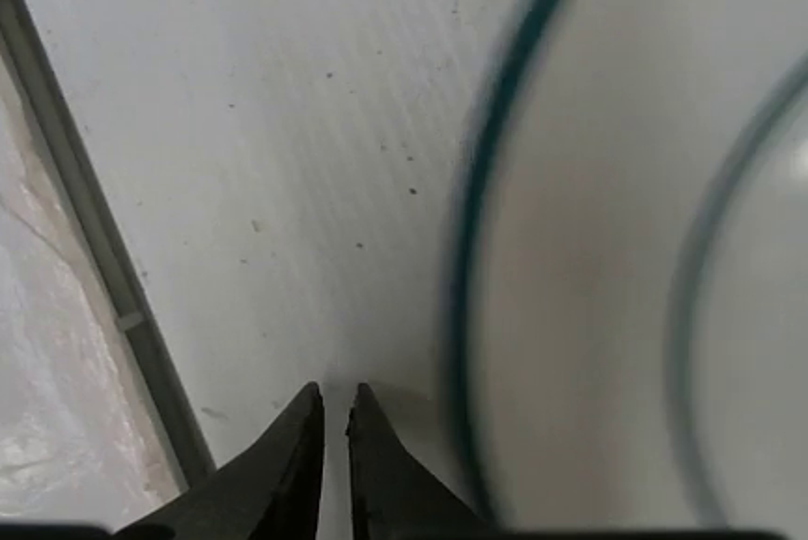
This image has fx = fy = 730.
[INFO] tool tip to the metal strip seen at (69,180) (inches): 3.2
